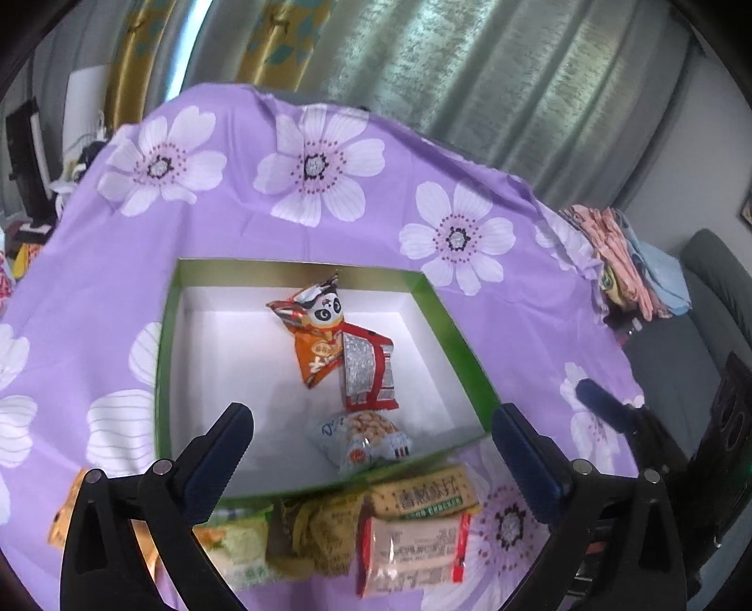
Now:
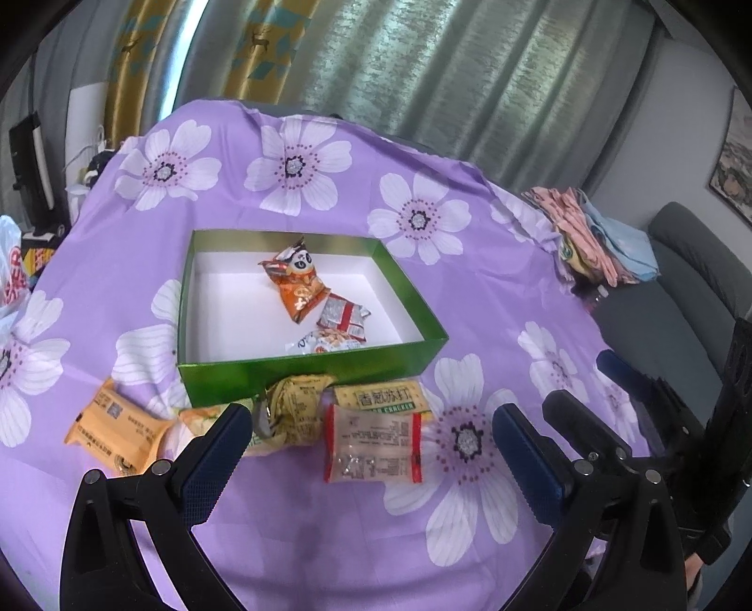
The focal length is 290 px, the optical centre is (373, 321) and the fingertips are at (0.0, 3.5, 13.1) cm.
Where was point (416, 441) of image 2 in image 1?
[461, 543]
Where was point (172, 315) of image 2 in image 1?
[153, 380]
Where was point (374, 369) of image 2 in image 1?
[416, 457]
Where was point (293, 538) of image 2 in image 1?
out of view
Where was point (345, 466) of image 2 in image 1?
[382, 583]
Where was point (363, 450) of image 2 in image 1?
[405, 567]
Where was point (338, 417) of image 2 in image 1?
[377, 531]
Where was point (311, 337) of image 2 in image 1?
[341, 426]
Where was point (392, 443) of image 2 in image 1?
[437, 554]
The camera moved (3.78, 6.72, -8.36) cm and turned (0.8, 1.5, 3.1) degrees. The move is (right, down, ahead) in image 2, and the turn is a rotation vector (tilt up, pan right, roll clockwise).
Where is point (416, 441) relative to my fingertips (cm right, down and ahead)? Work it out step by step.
Same point in image 1: (461, 543)
Lens distortion: too large to triangulate
Depth ≈ 26.2 cm
Right of the camera ≈ 4.2 cm
Down from the camera ≈ 11.6 cm
Offset = (right, down, depth) − fingertips = (4.2, 11.6, 26.2) − (0.0, 3.5, 13.1) = (4.2, 8.1, 13.1) cm
Between the fingers? no
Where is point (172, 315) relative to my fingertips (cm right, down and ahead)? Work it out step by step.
Same point in image 1: (153, 380)
Lens distortion: too large to triangulate
Depth ≈ 27.1 cm
Right of the camera ≈ -22.7 cm
Down from the camera ≈ -0.6 cm
Offset = (right, down, depth) − fingertips = (-22.7, -0.6, 27.1) − (0.0, 3.5, 13.1) = (-22.7, -4.1, 14.0) cm
Between the fingers? no
